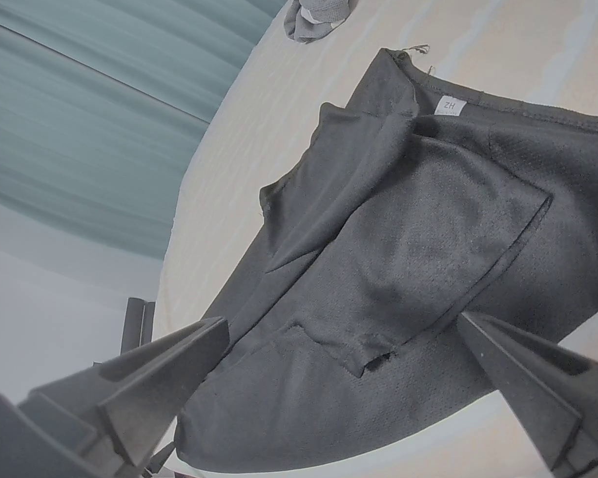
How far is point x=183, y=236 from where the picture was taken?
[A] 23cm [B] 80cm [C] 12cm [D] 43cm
[B]
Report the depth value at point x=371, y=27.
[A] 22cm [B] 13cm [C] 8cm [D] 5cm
[A]
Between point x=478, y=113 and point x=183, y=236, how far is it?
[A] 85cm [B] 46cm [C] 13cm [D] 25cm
[A]
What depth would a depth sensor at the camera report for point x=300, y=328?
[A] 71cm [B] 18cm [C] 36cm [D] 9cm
[B]
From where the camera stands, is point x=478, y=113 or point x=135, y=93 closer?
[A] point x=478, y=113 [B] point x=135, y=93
[A]
